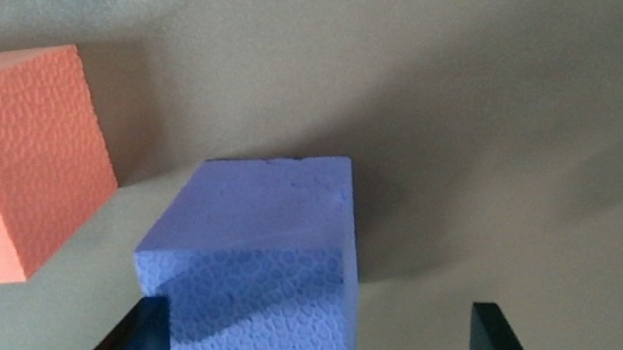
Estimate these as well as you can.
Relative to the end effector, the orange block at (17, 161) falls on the left.
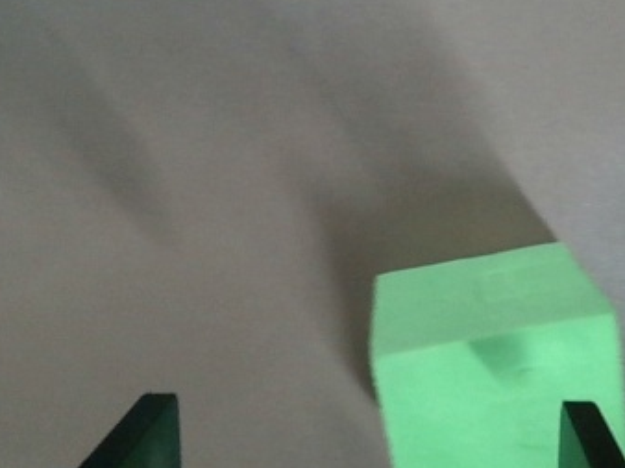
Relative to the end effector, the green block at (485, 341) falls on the right.
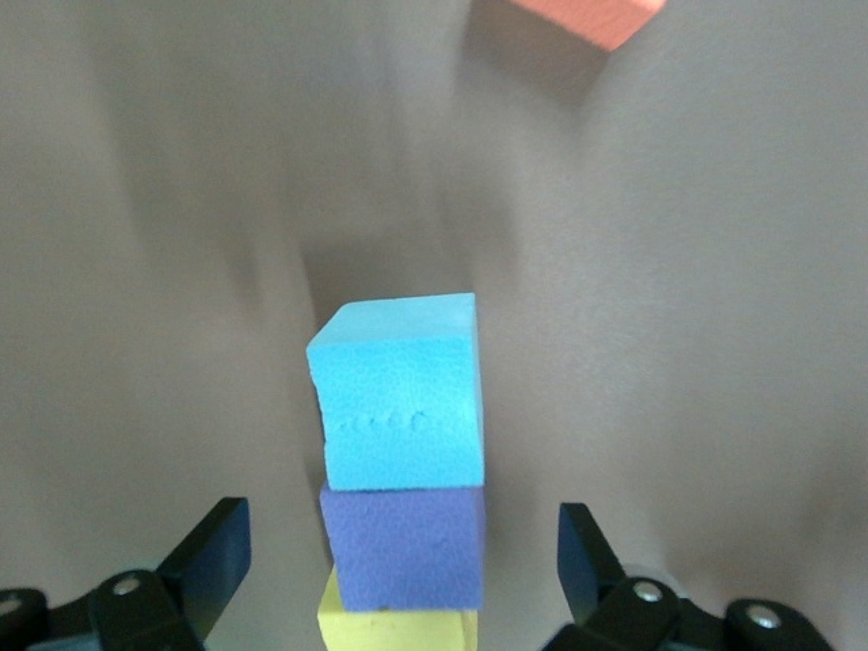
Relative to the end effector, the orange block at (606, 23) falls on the right.
